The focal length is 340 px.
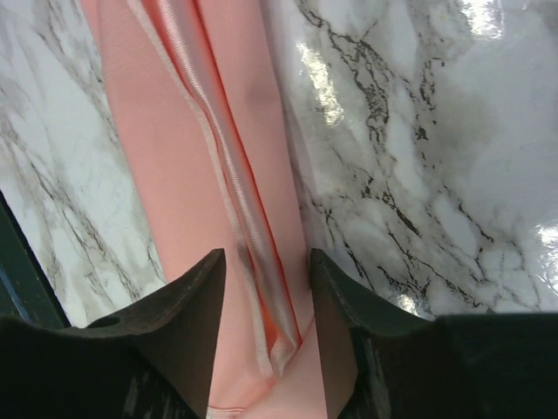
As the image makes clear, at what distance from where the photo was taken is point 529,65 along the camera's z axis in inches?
3.83

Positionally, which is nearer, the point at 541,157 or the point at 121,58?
the point at 541,157

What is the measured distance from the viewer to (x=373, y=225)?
0.14 meters

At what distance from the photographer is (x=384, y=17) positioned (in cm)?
11.1

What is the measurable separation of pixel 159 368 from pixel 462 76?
11.5 cm

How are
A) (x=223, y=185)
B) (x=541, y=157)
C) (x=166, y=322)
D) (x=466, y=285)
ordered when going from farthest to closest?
(x=223, y=185) → (x=466, y=285) → (x=541, y=157) → (x=166, y=322)

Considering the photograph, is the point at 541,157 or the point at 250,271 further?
the point at 250,271

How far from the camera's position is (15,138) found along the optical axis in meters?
0.25

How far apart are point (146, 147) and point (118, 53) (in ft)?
0.14

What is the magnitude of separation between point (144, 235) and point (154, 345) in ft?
0.51

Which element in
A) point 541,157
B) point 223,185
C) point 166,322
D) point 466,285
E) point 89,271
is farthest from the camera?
point 89,271

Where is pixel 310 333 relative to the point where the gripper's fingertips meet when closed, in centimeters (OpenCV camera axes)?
(1.9, 3.6, 0.7)

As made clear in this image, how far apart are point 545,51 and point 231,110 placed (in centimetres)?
10.0

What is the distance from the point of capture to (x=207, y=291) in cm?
10.8

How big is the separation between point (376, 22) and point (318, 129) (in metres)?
0.04

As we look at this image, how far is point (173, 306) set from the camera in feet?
0.28

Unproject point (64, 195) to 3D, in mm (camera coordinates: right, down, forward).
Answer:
(-152, -11, 237)

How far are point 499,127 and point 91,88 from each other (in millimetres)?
198

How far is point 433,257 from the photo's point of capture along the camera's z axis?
0.13 m

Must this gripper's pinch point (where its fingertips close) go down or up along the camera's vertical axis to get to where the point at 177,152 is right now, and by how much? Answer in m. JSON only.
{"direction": "up", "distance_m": 0.046}

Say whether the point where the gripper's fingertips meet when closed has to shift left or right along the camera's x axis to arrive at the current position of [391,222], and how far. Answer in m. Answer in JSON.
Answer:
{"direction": "right", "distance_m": 0.048}

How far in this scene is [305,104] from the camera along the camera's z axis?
133 millimetres

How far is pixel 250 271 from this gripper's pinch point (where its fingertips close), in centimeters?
1.2

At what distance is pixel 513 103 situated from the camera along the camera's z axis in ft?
0.33

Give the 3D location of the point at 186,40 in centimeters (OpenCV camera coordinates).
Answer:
(-3.5, -6.3, 12.6)

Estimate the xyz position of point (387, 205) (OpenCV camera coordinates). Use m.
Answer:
(0.040, -0.002, 0.130)

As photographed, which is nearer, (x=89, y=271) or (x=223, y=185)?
(x=223, y=185)
